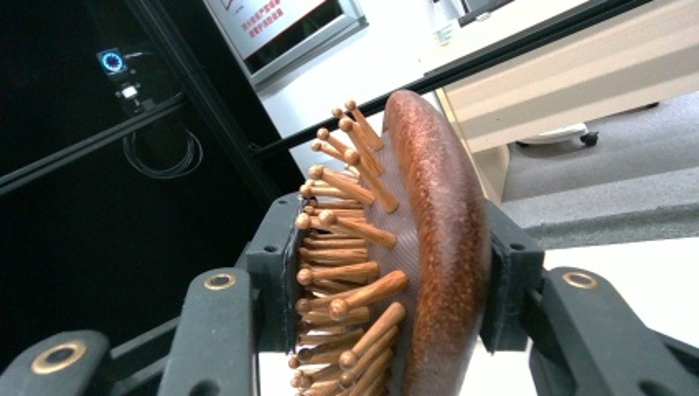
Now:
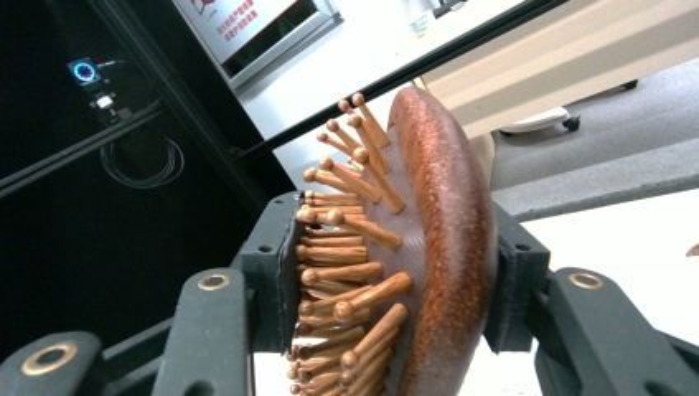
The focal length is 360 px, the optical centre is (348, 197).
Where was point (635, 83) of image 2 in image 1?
[658, 103]
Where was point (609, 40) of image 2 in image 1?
[635, 60]
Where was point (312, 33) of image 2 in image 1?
[336, 35]
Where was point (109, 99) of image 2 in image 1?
[134, 90]
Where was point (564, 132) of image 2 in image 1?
[581, 147]
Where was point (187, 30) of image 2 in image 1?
[213, 25]
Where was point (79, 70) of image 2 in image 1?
[108, 60]
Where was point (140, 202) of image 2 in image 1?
[158, 192]
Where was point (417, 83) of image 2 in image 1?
[439, 92]
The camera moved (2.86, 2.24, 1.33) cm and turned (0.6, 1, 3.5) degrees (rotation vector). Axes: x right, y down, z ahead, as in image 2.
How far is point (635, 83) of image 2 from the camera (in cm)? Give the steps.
Match in image 1: (658, 103)
Lens distortion: small
With the camera's turn undone = (658, 103) rotated by (-0.6, -1, -3.5) degrees = (640, 90)
Parallax in y = 90 − 83 = 7 px, too small to triangulate
Depth ≈ 161.5 cm
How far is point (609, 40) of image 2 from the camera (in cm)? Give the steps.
Match in image 1: (635, 60)
Lens distortion: small
With the camera's turn undone = (635, 60) rotated by (-0.6, -1, -3.5) degrees = (615, 49)
Parallax in y = 49 − 40 = 9 px, too small to triangulate
Depth ≈ 101.3 cm
